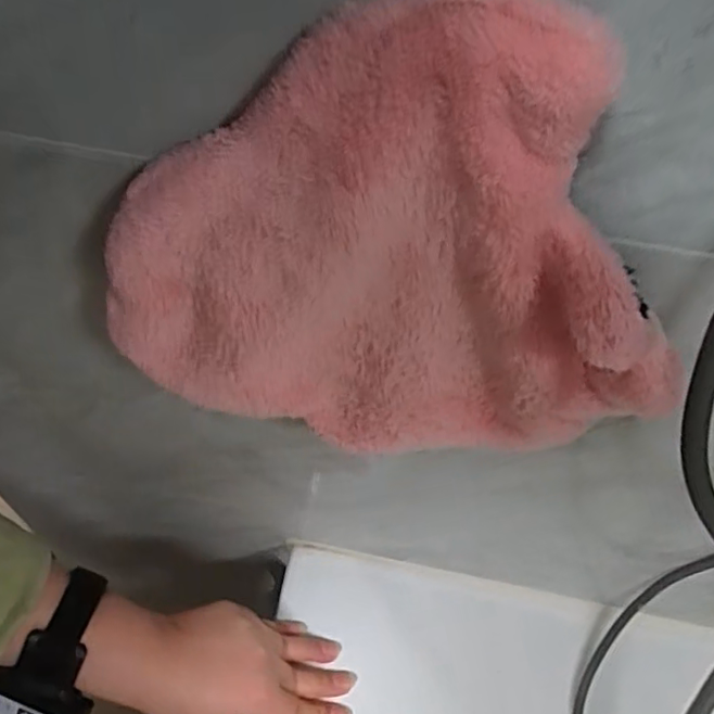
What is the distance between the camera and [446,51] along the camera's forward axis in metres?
0.151

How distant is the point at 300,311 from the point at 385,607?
0.340m

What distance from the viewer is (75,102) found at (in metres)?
0.202

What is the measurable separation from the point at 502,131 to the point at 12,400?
0.344m

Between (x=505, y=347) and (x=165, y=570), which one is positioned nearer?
(x=505, y=347)

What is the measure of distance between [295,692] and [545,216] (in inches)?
14.49

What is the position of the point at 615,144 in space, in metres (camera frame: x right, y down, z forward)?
(0.070, -0.057, 0.186)

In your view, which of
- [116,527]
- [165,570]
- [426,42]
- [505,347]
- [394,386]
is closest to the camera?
[426,42]

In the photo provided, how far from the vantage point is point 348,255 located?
193 mm

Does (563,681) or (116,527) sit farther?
(116,527)

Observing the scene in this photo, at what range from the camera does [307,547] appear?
1.628ft

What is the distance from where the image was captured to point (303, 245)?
0.194 metres

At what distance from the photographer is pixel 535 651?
0.465 metres

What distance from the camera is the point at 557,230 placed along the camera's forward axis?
18.0 centimetres

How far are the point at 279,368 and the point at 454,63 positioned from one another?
0.124m

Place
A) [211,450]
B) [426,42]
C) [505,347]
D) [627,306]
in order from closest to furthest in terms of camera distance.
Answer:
[426,42] < [627,306] < [505,347] < [211,450]

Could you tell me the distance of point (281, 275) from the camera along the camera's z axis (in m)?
0.204

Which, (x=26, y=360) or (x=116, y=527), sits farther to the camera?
(x=116, y=527)

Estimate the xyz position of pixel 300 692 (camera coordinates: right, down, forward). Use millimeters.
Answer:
(-40, 236, 417)

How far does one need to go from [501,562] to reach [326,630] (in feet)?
0.467

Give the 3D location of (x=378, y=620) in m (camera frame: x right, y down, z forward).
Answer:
(0.016, 0.204, 0.471)

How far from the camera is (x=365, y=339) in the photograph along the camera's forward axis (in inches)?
9.15
